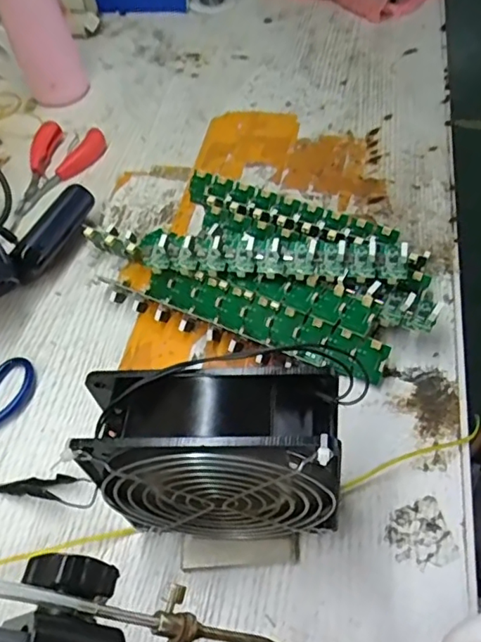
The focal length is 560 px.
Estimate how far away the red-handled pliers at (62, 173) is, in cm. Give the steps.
Edges: (12, 218), (107, 143)
Actual size parallel to the image plane ≈ 12.0 cm
Size in the image = √((107 - 12)² + (218 - 143)²) = 121 px
Depth = focal length × actual size / size in the image = 560 × 12.0 / 121 = 55.5 cm
